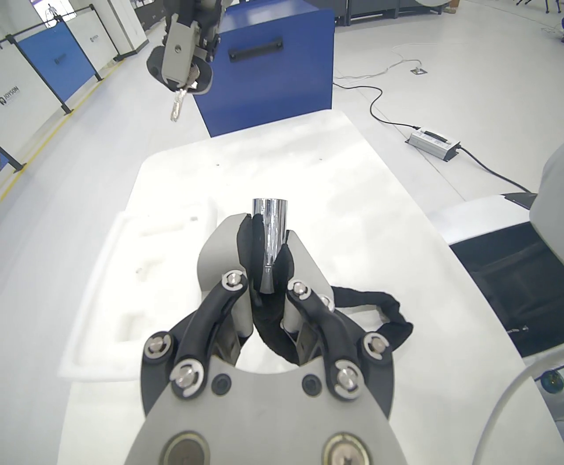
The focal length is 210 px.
The camera is separated from pixel x=94, y=41 by 3752 mm.
The camera is separated from the chrome cylinder at x=270, y=220 by 108 mm.
The camera is separated from the looped lock at x=398, y=320 by 262 mm.
